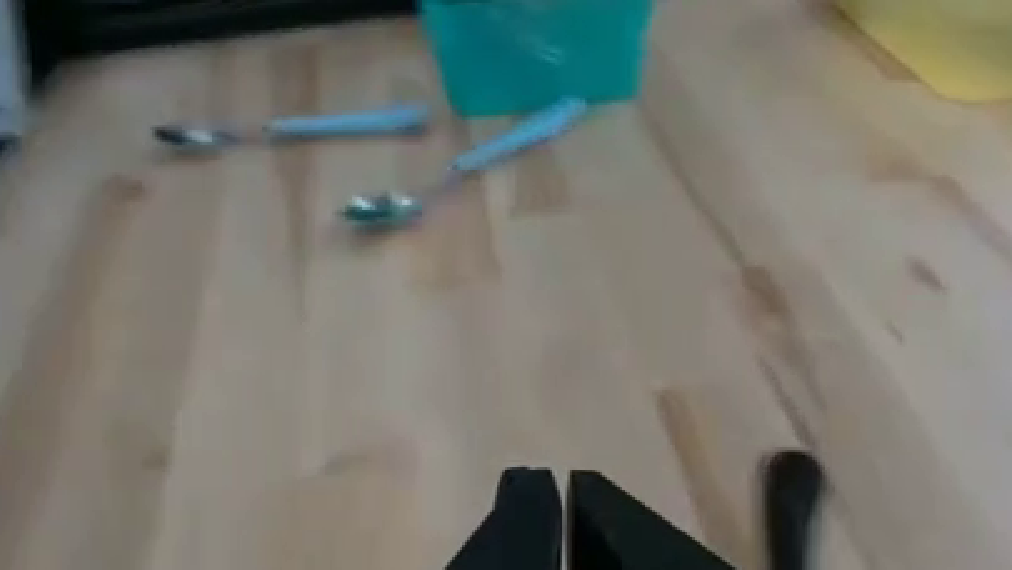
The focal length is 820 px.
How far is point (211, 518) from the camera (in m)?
0.27
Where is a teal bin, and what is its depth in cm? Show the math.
Pixel: (538, 38)
Opposite edges: (426, 23), (648, 23)
Size in the image = 648 - 426 = 222 px
True size ≈ 11.8 cm
Distance = focal length × true size / size in the image = 820 × 11.8 / 222 = 43.6 cm
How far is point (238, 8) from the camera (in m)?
0.58
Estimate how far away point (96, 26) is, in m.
0.58
